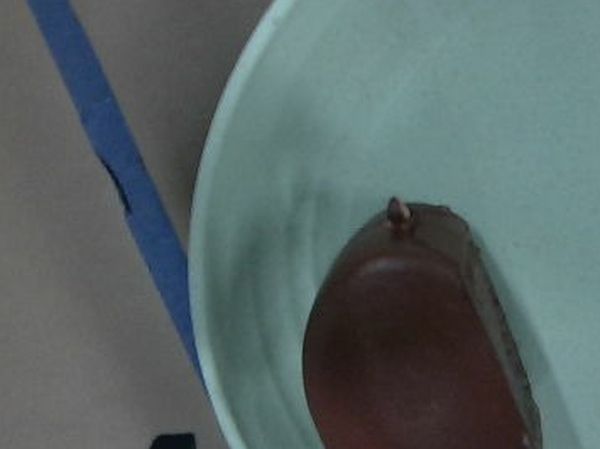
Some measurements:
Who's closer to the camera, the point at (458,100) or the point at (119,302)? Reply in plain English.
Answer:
It's the point at (458,100).
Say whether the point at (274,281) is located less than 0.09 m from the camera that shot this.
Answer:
No
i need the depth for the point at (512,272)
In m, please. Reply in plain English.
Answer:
0.179 m from the camera.
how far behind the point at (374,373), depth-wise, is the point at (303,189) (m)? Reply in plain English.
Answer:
0.025 m behind.
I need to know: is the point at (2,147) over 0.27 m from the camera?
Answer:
No
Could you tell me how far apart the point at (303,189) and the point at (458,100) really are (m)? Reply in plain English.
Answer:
I get 0.040 m.
